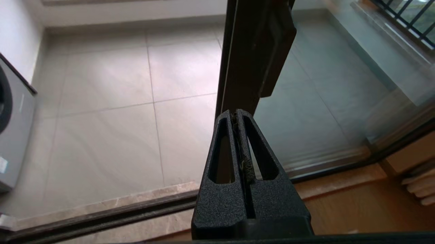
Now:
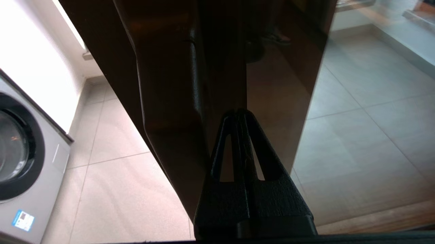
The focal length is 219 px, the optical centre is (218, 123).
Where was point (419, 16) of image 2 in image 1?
[361, 7]
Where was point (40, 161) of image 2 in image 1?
[9, 109]
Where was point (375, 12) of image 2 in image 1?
[329, 0]
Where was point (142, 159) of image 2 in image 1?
[115, 113]
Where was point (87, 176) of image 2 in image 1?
[57, 127]
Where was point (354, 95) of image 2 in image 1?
[305, 69]
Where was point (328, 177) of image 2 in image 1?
[277, 134]
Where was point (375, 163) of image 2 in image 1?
[313, 125]
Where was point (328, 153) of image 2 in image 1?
[279, 115]
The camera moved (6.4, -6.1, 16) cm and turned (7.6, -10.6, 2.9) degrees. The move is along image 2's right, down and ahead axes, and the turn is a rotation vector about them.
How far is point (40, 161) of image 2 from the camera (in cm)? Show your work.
Match in image 1: (9, 109)
Lens distortion: small
Corrected for the turn = (9, 109) rotated by (-7.6, 10.6, -2.9) degrees = (75, 146)
Shift in x = 75 - 40 = 35 px
Pixels from centre = 75 - 218 = -143 px
Depth = (focal length * move right - pixels from centre * move ahead) / shift = (219 * 6.4 - (-143) * 16) / 35 = (1401.6 - (-2288)) / 35 = 3689.6 / 35 = 105.4 cm
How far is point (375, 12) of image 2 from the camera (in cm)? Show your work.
Match in image 1: (329, 0)
Lens distortion: small
Corrected for the turn = (329, 0) rotated by (-7.6, 10.6, -2.9) degrees = (369, 18)
Shift in x = 369 - 375 = -6 px, too small to triangulate
Depth: about 184.0 cm
